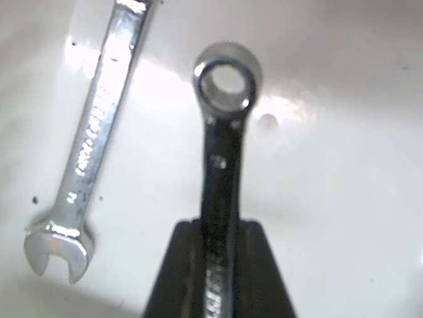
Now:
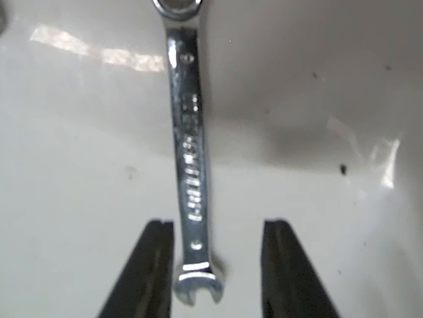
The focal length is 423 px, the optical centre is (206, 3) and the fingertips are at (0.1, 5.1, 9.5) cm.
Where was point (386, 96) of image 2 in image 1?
out of view
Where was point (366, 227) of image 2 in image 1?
out of view
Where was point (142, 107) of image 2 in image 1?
[292, 60]
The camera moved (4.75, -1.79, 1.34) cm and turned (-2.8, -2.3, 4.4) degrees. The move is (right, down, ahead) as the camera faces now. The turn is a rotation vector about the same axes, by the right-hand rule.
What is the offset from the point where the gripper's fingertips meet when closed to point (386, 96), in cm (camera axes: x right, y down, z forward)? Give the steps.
Match in image 1: out of view, so can't triangulate
Depth by eye ~ 10.5 cm
Right of the camera ~ 4.5 cm
Down from the camera ~ 2.1 cm
From the fingertips = (right, down, depth) - fingertips = (4.5, 2.1, 10.5) - (0.1, 5.1, 9.5) = (4.4, -3.0, 1.0) cm
Between the fingers? no
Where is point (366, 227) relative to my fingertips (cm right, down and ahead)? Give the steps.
Match in image 1: out of view, so can't triangulate
Depth by eye ~ 12.0 cm
Right of the camera ~ 4.5 cm
Down from the camera ~ 5.9 cm
From the fingertips = (right, down, depth) - fingertips = (4.5, 5.9, 12.0) - (0.1, 5.1, 9.5) = (4.4, 0.8, 2.5) cm
Between the fingers? no
